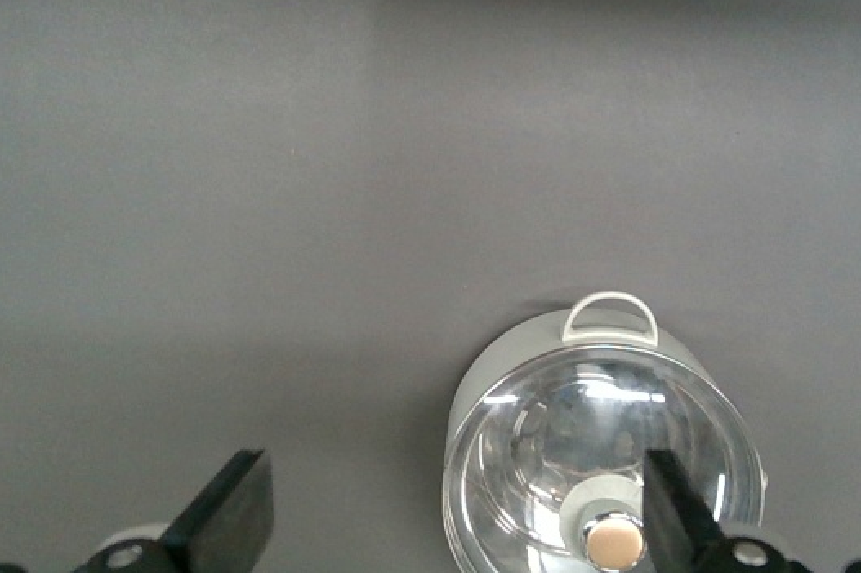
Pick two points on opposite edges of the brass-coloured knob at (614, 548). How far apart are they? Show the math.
Real span ≈ 3.7 cm
Edges: (614, 515), (614, 572)
Span in pixels = 572 - 515 = 57 px
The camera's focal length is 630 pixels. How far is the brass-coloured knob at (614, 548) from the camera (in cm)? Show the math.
Depth = focal length * real span / span in pixels = 630 * 3.7 / 57 = 40.9 cm
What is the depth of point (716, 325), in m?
0.590
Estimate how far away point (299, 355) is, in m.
0.596
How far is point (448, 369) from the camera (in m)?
0.596
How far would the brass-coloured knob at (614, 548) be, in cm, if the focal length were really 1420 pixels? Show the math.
Depth = focal length * real span / span in pixels = 1420 * 3.7 / 57 = 92.2 cm
